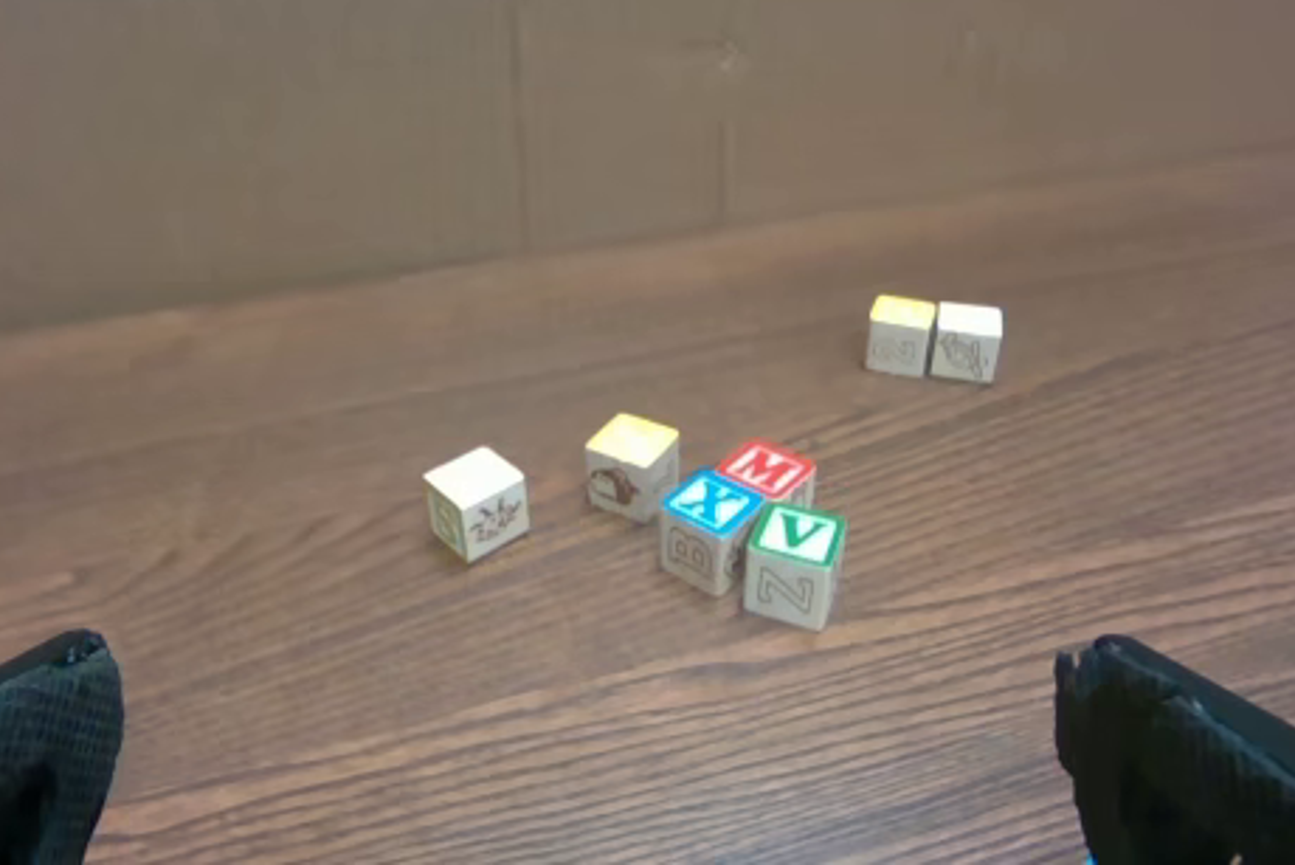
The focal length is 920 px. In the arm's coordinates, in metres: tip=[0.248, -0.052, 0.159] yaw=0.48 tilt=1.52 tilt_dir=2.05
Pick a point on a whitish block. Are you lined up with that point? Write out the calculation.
Whitish block: at (477, 483)
Going straight down, the gripper lands: below the image
Gap right in the image ≈ -0.045 m
Gap up in the image ≈ 0.226 m
Image right, in the arm's axes = (cos(yaw), sin(yaw)) = (cos(0.48), sin(0.48)) = (0.887, 0.462)
Image up, in the arm's axes = (-sin(yaw), cos(yaw)) = (-0.462, 0.887)
Move = gap right × image right + gap up × image up = -0.045 × (0.887, 0.462) + 0.226 × (-0.462, 0.887) = (-0.144, 0.180) m
New position = tip + move = (0.248, -0.052) + (-0.144, 0.180) = (0.104, 0.128) m
Distance to move = √((-0.144)² + 0.180²) = 0.231 m
Lined up (within 0.02 m)? 0.231 ≥ 0.02, so no
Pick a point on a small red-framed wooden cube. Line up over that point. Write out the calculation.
Small red-framed wooden cube: at (764, 466)
Going straight down, the gripper lands: below the image
Gap right in the image ≈ 0.069 m
Gap up in the image ≈ 0.231 m
Image right, in the arm's axes = (cos(yaw), sin(yaw)) = (cos(0.48), sin(0.48)) = (0.887, 0.462)
Image up, in the arm's axes = (-sin(yaw), cos(yaw)) = (-0.462, 0.887)
Move = gap right × image right + gap up × image up = 0.069 × (0.887, 0.462) + 0.231 × (-0.462, 0.887) = (-0.046, 0.237) m
New position = tip + move = (0.248, -0.052) + (-0.046, 0.237) = (0.202, 0.185) m
Distance to move = √((-0.046)² + 0.237²) = 0.241 m
Already lined up (within 0.02 m)? 0.241 ≥ 0.02, so no
